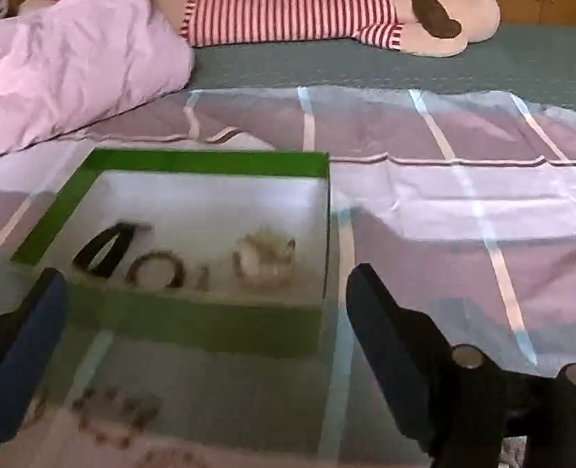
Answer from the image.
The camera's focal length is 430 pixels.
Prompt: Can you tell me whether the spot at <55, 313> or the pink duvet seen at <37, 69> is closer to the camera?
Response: The spot at <55, 313>

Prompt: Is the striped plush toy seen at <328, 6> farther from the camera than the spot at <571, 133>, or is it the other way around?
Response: The striped plush toy seen at <328, 6>

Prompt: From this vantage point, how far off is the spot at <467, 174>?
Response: About 53.4 cm

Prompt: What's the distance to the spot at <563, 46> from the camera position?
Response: About 97.7 cm

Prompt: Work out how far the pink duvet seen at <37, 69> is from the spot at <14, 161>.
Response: About 16.0 cm

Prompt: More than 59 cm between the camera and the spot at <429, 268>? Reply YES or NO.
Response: NO

